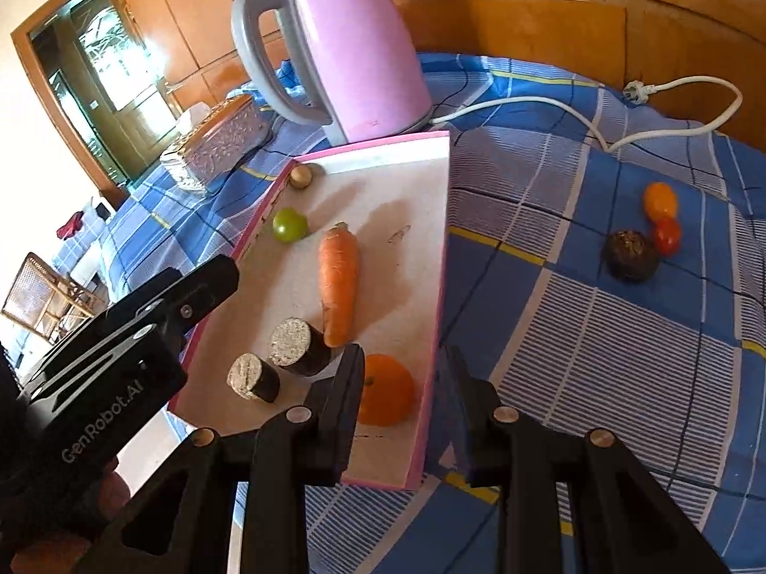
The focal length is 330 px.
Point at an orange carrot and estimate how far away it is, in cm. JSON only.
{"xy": [339, 246], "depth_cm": 23.3}
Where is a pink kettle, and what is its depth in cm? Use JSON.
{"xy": [348, 41], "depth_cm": 26.4}
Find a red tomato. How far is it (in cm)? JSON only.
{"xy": [668, 229], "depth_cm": 18.5}
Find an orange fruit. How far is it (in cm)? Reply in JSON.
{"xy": [389, 385], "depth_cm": 15.7}
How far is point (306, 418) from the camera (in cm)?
7.5
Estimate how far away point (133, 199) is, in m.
0.614
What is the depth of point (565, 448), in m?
0.067
